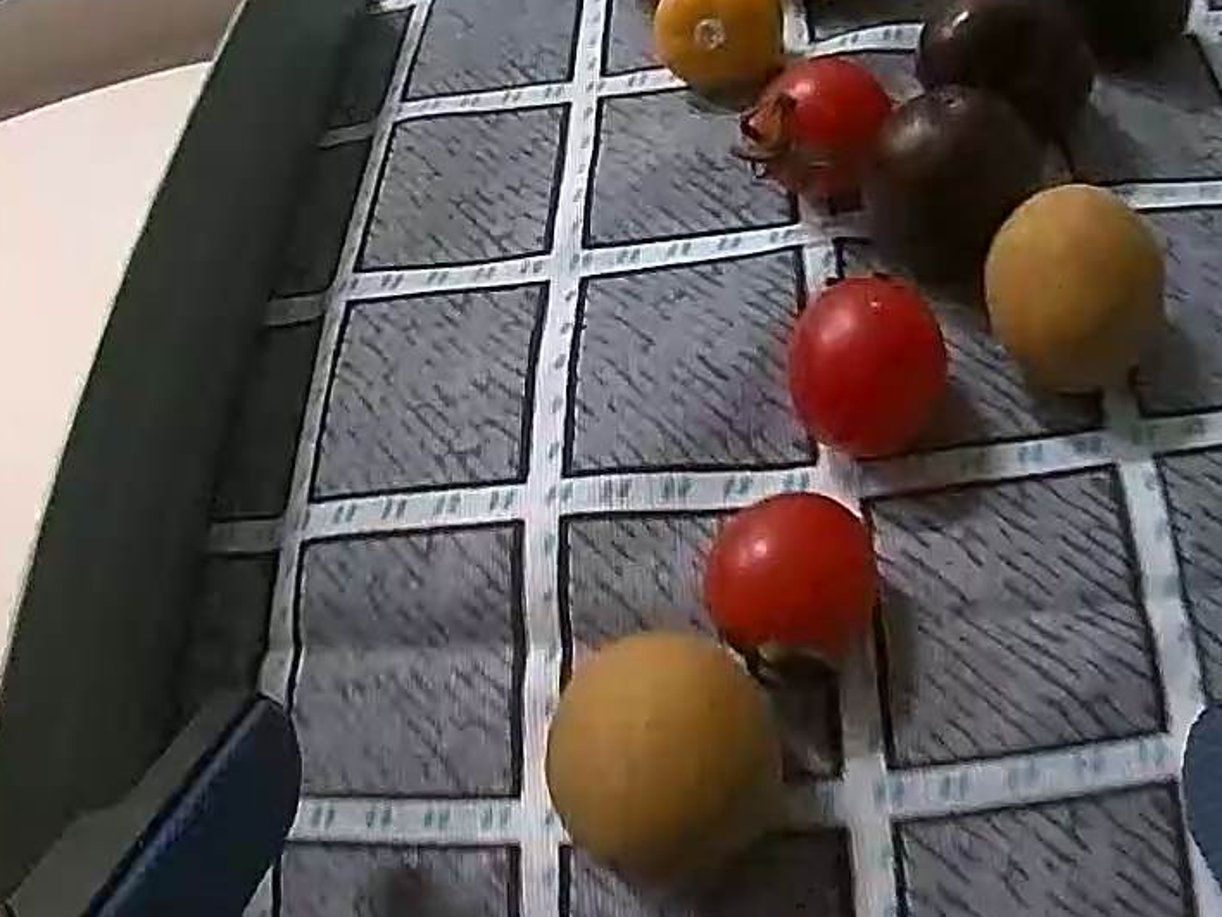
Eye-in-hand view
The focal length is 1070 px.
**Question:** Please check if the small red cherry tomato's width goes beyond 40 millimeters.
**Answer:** no

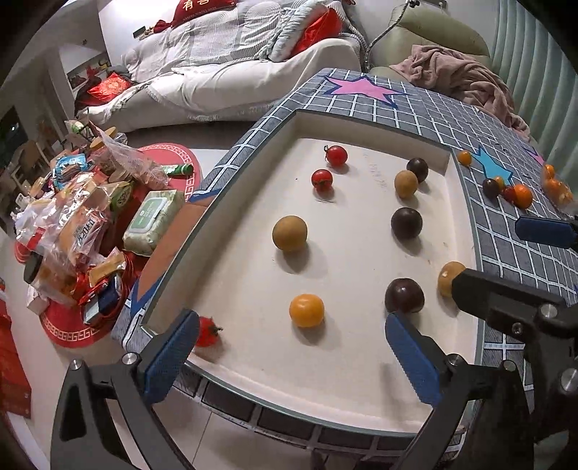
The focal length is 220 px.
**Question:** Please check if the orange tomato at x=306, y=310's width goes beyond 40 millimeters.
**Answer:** no

